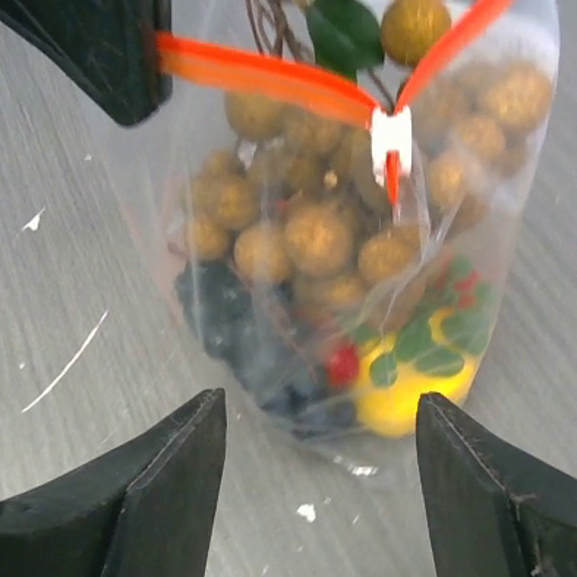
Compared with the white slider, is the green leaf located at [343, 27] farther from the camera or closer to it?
Farther.
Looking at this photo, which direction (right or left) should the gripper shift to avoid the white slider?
Left.
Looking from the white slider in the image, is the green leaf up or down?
Up.
